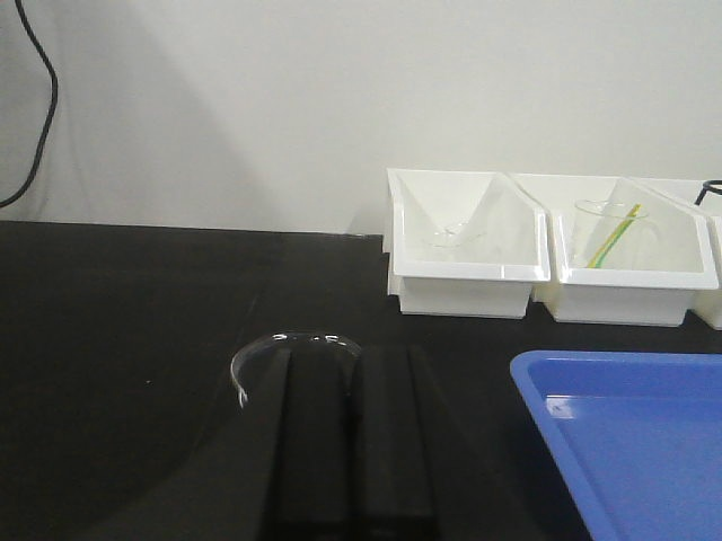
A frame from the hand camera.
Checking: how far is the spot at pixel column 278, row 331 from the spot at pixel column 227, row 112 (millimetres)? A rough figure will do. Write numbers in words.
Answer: three hundred seventy-four millimetres
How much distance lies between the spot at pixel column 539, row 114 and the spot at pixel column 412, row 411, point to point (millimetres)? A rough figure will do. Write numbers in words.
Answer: seven hundred fifty-six millimetres
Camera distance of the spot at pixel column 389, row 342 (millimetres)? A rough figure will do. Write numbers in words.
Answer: five hundred thirty-one millimetres
